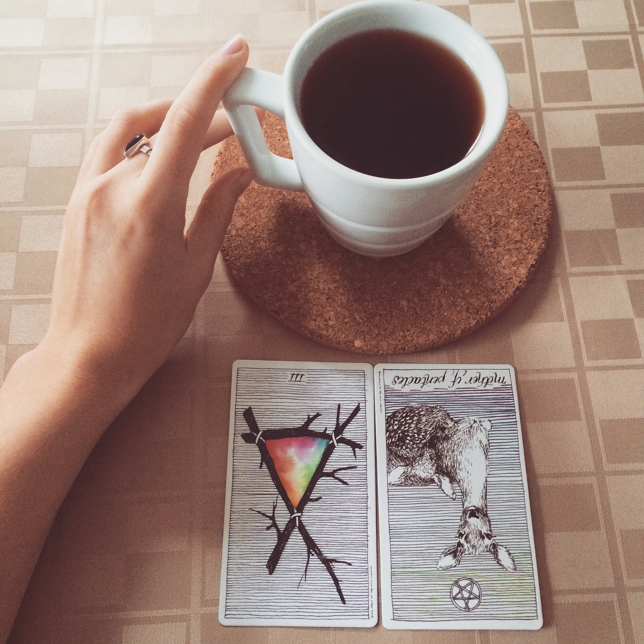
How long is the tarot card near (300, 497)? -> approximately 0.125 meters
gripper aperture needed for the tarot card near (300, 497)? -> approximately 0.070 meters
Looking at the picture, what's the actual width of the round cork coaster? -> approximately 0.160 meters
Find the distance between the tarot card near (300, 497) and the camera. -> approximately 0.380 meters
